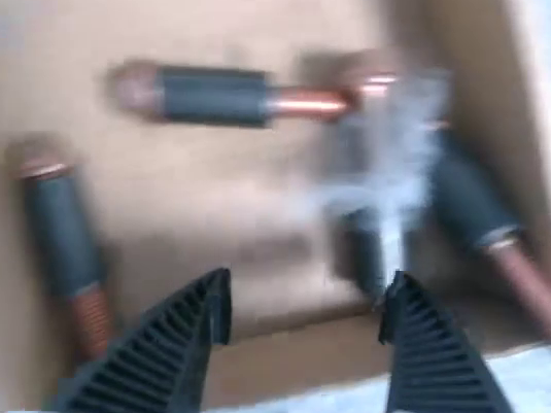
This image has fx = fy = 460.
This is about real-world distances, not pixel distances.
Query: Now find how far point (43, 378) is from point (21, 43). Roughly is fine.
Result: 11 cm
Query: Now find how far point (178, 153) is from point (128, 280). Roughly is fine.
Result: 5 cm
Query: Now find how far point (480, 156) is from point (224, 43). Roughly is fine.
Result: 9 cm
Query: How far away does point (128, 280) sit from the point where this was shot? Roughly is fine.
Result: The camera is 16 cm from point (128, 280).
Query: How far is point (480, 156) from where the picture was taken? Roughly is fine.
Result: Close to 15 cm.
